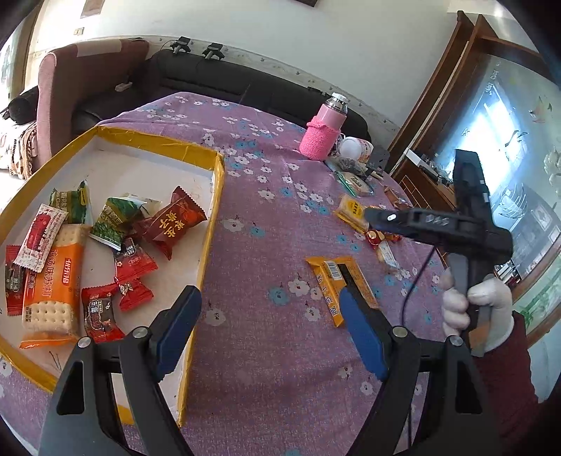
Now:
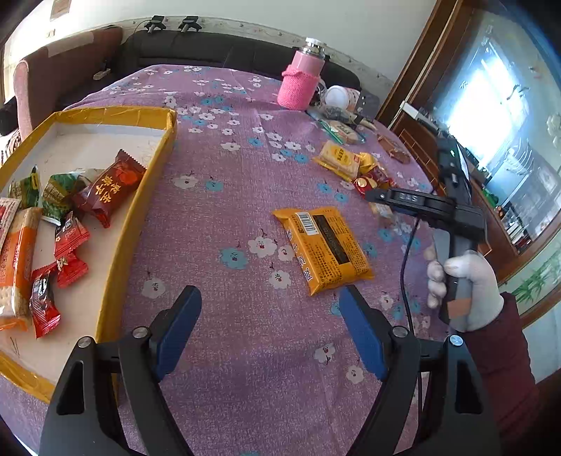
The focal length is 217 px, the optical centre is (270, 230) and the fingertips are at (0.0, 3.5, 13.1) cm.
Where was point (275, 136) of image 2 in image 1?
[301, 187]
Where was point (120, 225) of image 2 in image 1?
[185, 260]
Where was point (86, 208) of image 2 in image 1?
[146, 238]
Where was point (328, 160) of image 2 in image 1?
[345, 213]
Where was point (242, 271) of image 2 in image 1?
[285, 307]
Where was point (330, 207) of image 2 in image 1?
[347, 257]
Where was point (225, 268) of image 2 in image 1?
[273, 303]
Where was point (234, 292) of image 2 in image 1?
[280, 323]
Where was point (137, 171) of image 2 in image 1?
[195, 211]
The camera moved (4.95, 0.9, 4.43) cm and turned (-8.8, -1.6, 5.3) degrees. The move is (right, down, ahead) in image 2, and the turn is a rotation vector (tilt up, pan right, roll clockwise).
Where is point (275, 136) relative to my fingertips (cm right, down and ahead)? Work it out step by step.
Match in image 1: (301, 187)
Lens distortion: small
Corrected for the turn = (301, 187) rotated by (8.8, 1.6, -5.3) degrees = (303, 148)
Parallax in x = 303 - 275 = 28 px
Pixels from centre = 303 - 270 = 33 px
Depth = (focal length * move right - pixels from centre * move ahead) / parallax = (217 * 4.95 - 33 * 4.43) / 28 = (1074.15 - 146.19) / 28 = 927.96 / 28 = 33.1 cm
Right of the camera ≈ 0.9 cm
Down from the camera ≈ -15.2 cm
From the fingertips = (right, down, depth) - fingertips = (0.9, -15.2, 33.1) - (0.0, 3.5, 13.1) = (0.9, -18.7, 20.0) cm
Between the fingers? no
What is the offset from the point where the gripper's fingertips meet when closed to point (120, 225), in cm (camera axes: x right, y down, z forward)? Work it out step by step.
Match in image 1: (185, 260)
Lens distortion: too large to triangulate
Depth ≈ 15.2 cm
Right of the camera ≈ -12.6 cm
Down from the camera ≈ -0.4 cm
From the fingertips = (right, down, depth) - fingertips = (-12.6, -0.4, 15.2) - (0.0, 3.5, 13.1) = (-12.6, -3.9, 2.1) cm
Between the fingers? no
